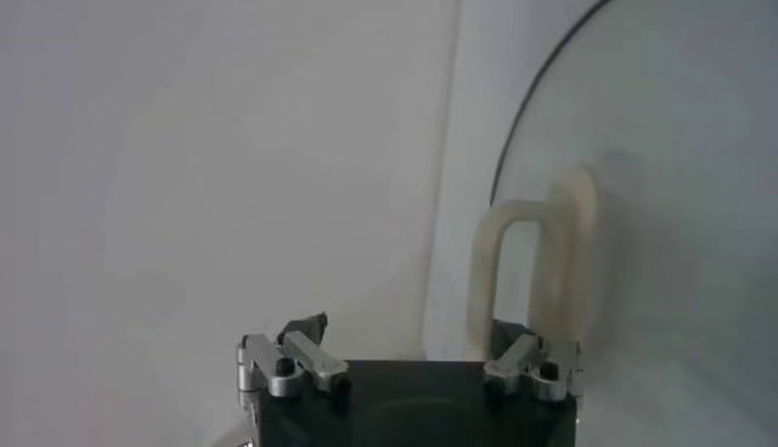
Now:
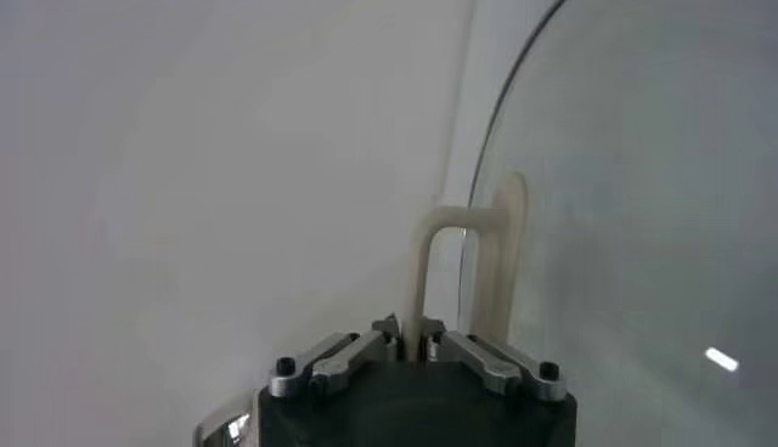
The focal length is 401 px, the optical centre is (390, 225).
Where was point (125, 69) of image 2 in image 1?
[100, 100]
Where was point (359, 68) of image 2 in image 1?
[342, 85]
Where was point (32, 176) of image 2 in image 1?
[9, 214]
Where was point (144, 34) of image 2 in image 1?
[117, 63]
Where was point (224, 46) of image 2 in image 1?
[201, 70]
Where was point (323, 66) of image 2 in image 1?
[306, 85]
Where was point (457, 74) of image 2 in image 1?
[444, 85]
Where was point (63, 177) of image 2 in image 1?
[42, 214]
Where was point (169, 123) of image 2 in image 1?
[149, 152]
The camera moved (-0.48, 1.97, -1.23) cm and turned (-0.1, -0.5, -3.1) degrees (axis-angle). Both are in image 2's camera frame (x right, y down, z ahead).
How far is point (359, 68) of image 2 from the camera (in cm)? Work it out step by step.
Match in image 1: (342, 85)
Lens distortion: small
Without the rotation = (342, 85) rotated by (0.1, 0.5, 3.1) degrees = (353, 82)
Parallax in y = 82 - 68 = 14 px
Pixels from centre = 82 - 225 = -143 px
Depth = (focal length * move down - pixels from centre * move ahead) / parallax = (401 * 1.97 - (-143) * (-1.23)) / 14 = (789.97 - 175.89) / 14 = 614.08 / 14 = 43.9 cm
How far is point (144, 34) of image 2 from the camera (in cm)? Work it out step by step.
Match in image 1: (117, 63)
Lens distortion: small
Without the rotation = (117, 63) rotated by (0.1, 0.5, 3.1) degrees = (131, 49)
Parallax in y = 49 - 34 = 15 px
Pixels from centre = 49 - 225 = -176 px
Depth = (focal length * move down - pixels from centre * move ahead) / parallax = (401 * 1.97 - (-176) * (-1.23)) / 15 = (789.97 - 216.48) / 15 = 573.49 / 15 = 38.2 cm
